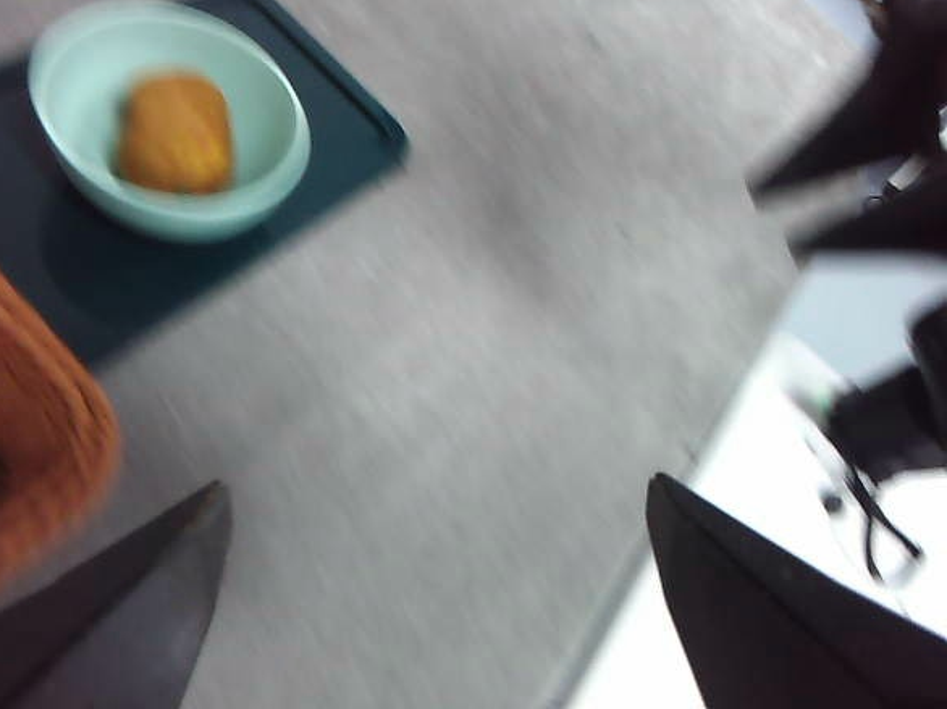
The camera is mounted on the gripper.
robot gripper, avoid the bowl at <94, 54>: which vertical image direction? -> down
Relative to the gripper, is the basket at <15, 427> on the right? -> no
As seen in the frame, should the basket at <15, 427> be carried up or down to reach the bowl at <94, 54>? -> up
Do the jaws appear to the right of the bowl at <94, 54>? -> yes
